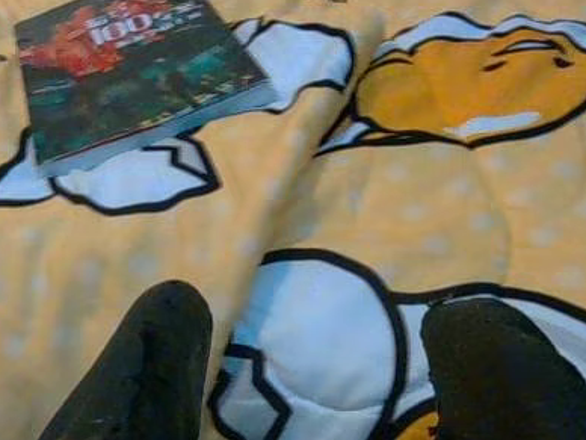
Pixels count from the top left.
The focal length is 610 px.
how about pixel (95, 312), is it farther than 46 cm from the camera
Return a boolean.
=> false
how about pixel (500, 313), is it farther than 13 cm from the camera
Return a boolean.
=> false
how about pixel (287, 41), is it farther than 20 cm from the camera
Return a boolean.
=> true
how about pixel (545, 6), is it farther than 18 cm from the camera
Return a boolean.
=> true
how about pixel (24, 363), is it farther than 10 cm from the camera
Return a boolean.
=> true
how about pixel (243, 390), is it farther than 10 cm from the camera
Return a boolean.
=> true
